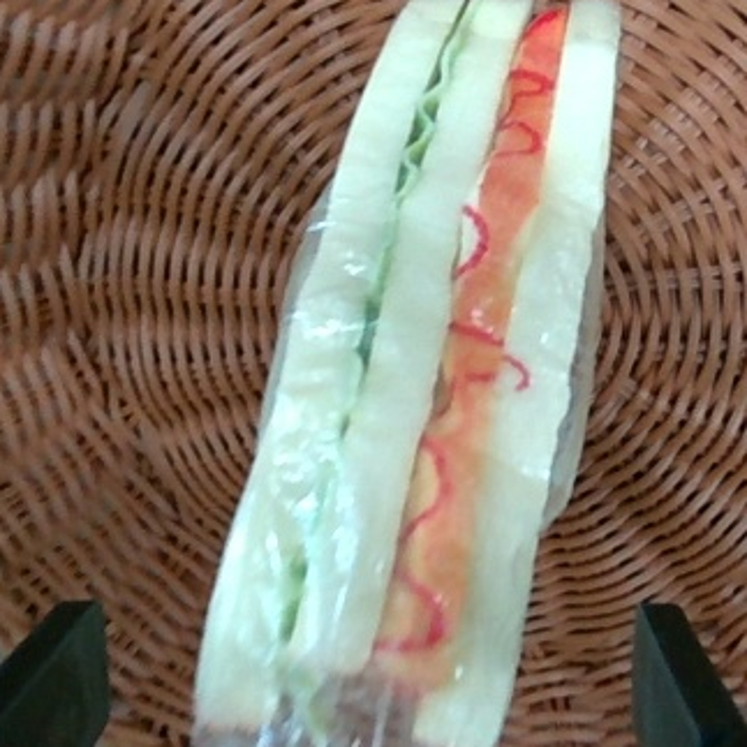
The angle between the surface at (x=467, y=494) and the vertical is 49°.
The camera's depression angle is 68°.
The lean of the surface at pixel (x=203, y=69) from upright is 82°.
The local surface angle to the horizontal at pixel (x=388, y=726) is 21°.
